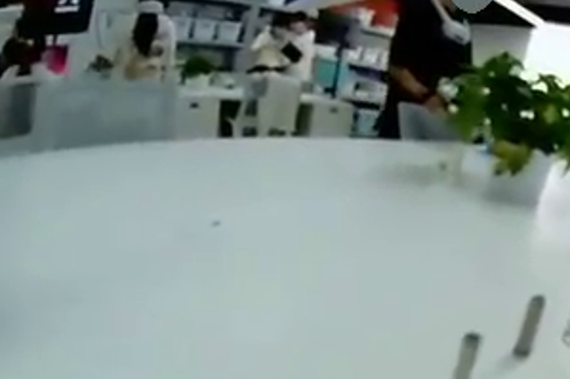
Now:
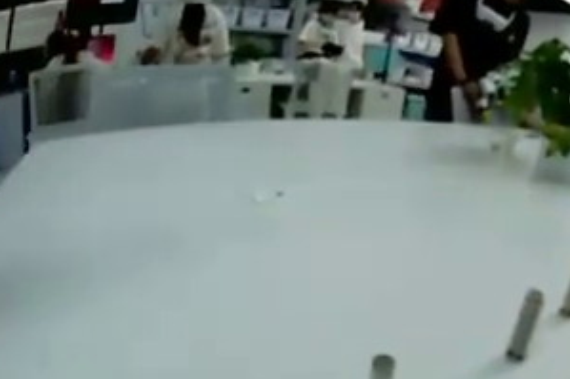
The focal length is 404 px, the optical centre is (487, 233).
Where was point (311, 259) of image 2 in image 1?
[246, 299]
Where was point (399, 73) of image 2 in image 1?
[348, 88]
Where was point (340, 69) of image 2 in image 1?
[289, 83]
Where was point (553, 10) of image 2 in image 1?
[503, 23]
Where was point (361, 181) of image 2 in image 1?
[302, 206]
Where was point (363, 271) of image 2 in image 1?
[300, 311]
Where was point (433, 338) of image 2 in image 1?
out of view
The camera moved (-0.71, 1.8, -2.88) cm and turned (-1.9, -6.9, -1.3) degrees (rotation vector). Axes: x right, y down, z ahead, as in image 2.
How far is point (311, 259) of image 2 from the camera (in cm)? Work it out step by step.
Match in image 1: (246, 299)
Lens distortion: too large to triangulate
Depth ~ 37.3 cm
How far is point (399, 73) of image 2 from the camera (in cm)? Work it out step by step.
Match in image 1: (348, 88)
Lens distortion: too large to triangulate
Depth ~ 452.5 cm
